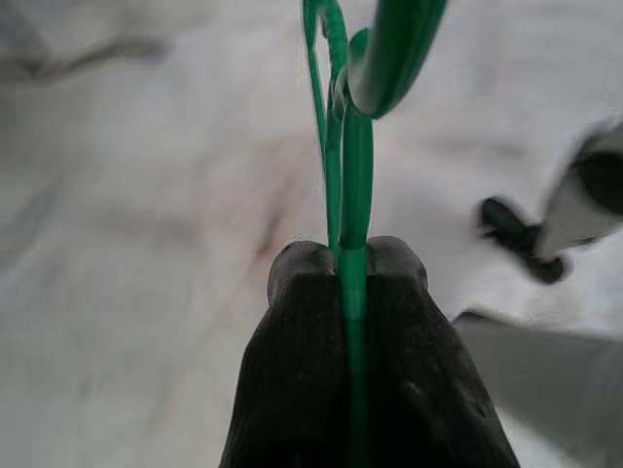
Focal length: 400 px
viewer distance to pixel 116,238: 0.845 meters
viewer distance to pixel 35,245: 0.872 meters
d(pixel 116,238, pixel 54,387): 0.336 meters
pixel 192,308 depth (from camera): 0.796 meters
pixel 54,387 observed depth: 0.831 meters
pixel 145,59 distance from lens: 0.878 meters
